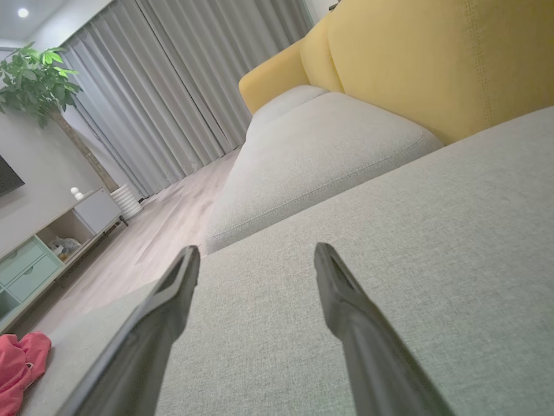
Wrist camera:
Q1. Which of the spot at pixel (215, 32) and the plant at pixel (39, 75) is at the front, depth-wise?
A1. It looks like the plant at pixel (39, 75) is nearer.

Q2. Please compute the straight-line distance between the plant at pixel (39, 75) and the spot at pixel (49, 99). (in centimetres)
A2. About 27.3 centimetres, straight-line.

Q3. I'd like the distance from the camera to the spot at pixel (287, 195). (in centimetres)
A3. The depth is 62.0 centimetres.

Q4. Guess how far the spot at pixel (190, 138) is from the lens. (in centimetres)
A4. Depth: 367.9 centimetres.

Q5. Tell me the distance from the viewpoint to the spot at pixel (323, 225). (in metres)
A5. The depth is 0.367 metres.

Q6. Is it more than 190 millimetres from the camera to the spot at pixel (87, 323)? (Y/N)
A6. Y

